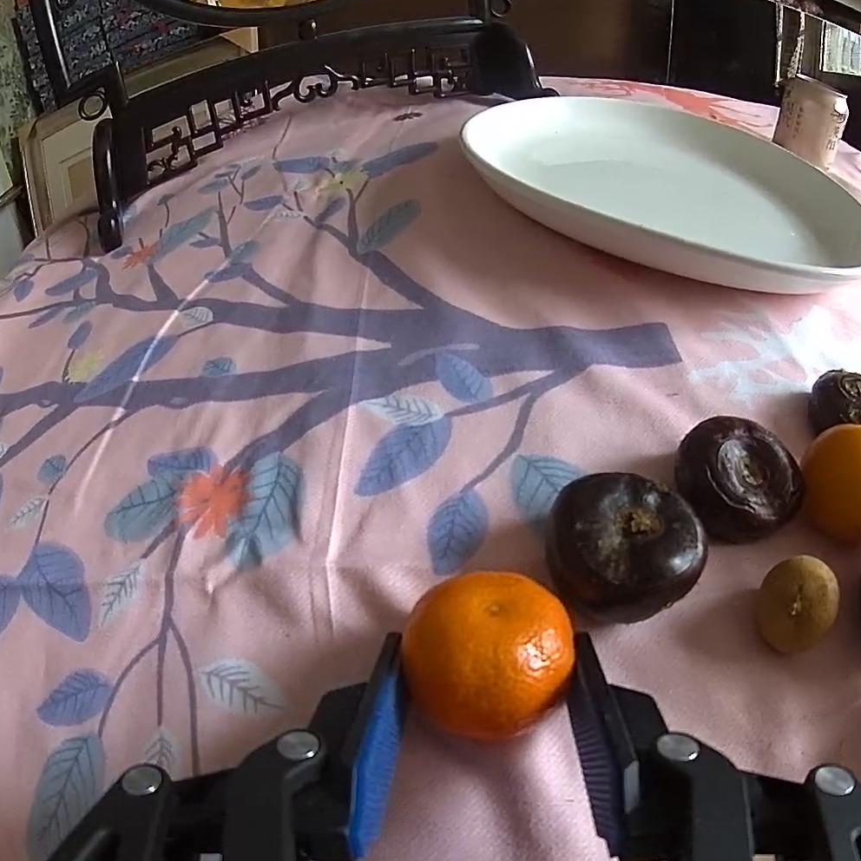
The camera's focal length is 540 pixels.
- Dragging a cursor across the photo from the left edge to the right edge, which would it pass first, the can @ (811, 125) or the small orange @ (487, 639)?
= the small orange
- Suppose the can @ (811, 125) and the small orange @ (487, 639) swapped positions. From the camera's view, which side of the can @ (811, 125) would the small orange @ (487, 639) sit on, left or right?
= right
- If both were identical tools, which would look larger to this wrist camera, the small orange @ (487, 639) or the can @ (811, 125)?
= the small orange
